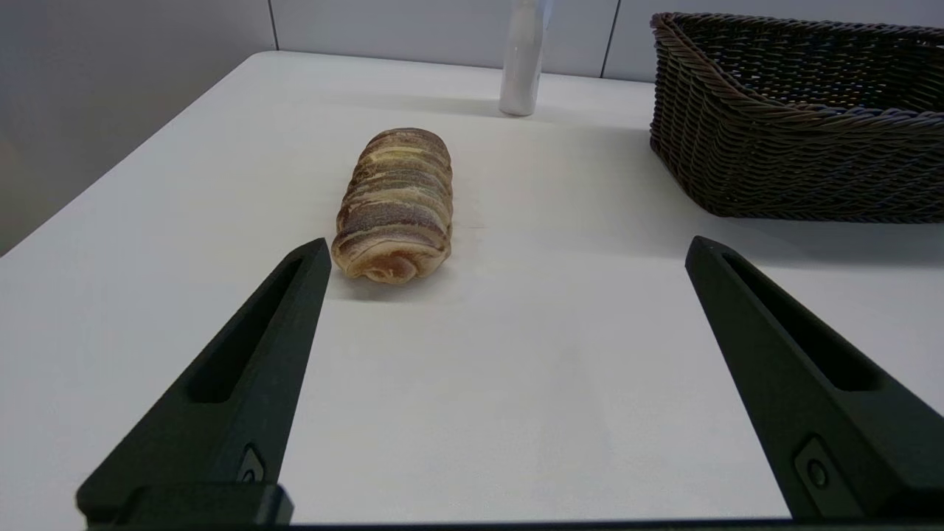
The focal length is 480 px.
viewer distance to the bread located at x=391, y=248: 10.2 inches
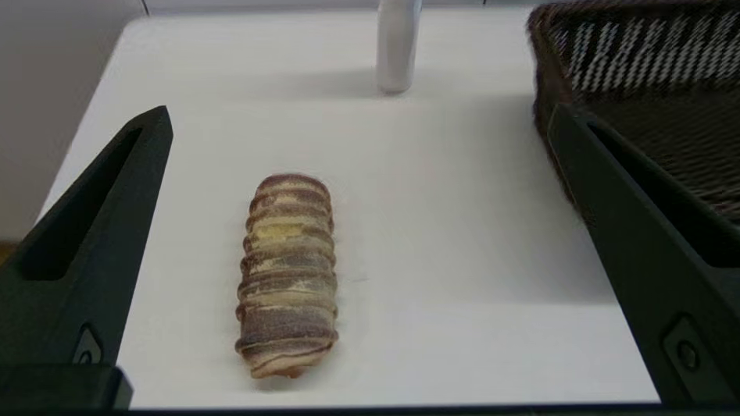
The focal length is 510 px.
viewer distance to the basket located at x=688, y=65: 17.9 inches
